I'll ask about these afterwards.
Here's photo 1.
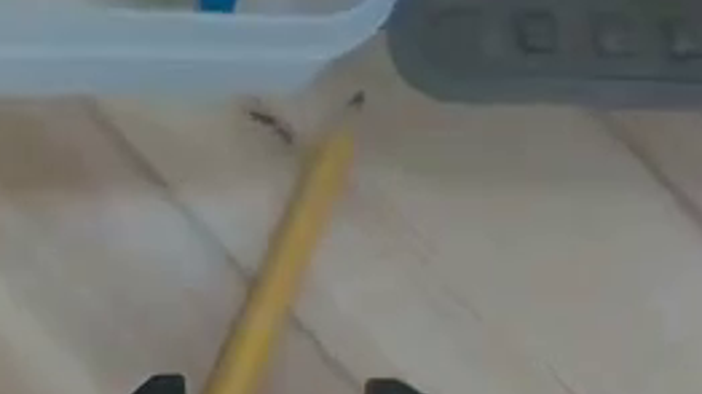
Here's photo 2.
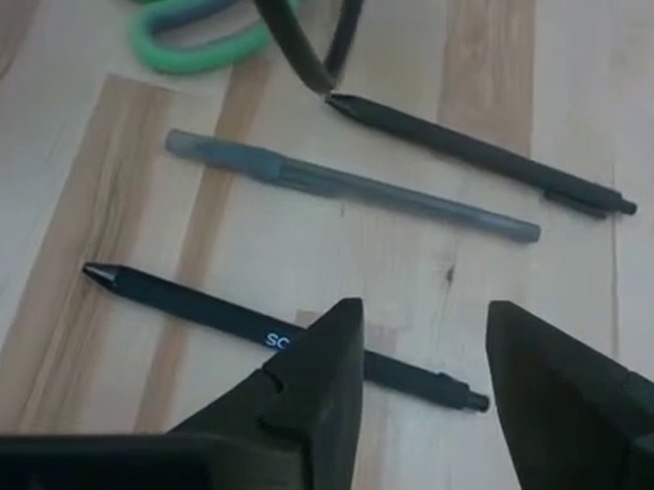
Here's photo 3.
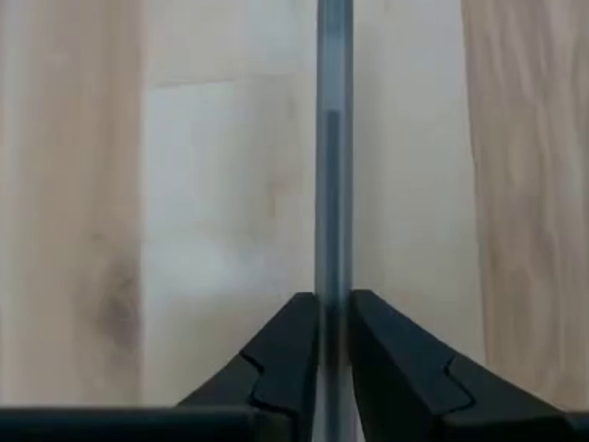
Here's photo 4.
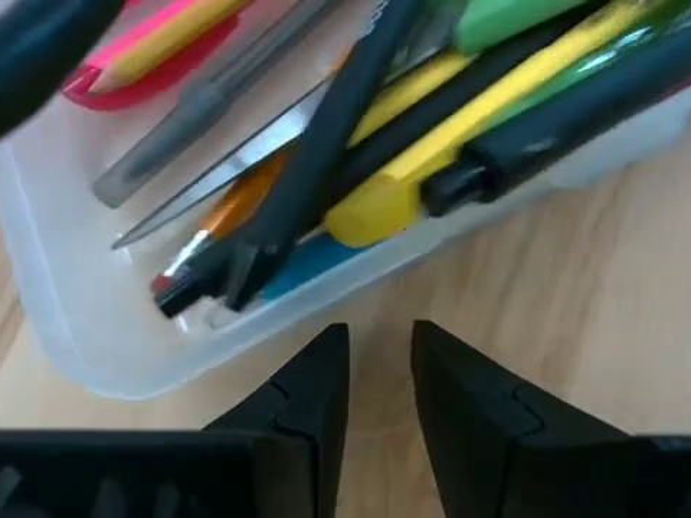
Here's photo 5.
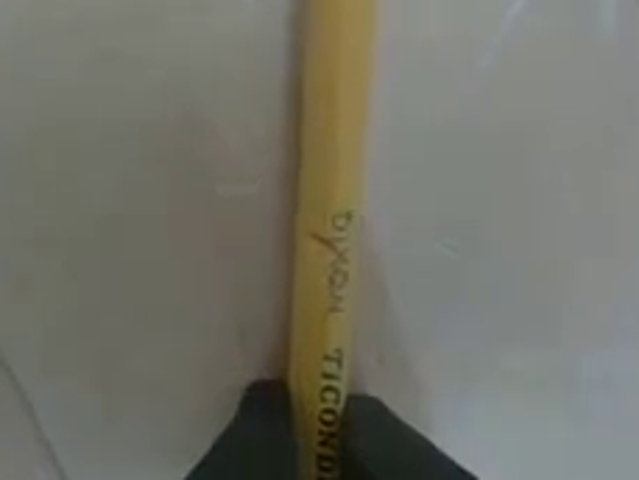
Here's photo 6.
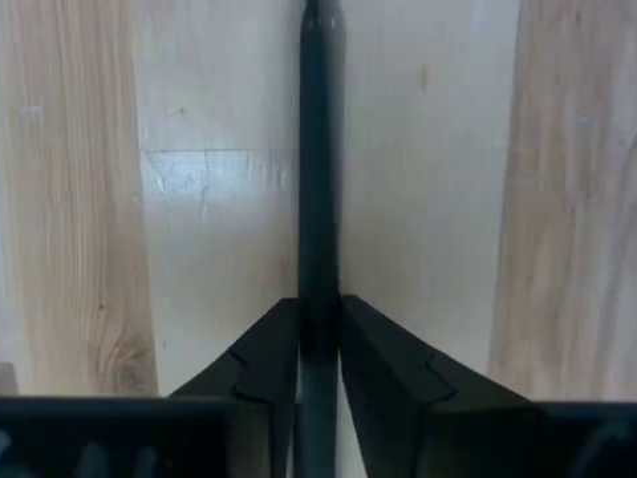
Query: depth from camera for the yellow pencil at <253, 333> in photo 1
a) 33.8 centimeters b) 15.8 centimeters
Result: b
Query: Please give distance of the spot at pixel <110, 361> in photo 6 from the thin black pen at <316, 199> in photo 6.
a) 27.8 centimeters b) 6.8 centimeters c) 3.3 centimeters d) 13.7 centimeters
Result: b
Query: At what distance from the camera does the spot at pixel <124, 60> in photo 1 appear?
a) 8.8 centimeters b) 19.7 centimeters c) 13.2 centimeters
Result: c
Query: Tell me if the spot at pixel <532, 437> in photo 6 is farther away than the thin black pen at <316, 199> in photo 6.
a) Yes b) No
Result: b
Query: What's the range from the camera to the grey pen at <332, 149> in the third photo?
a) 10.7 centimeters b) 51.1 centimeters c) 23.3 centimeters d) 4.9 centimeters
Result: a
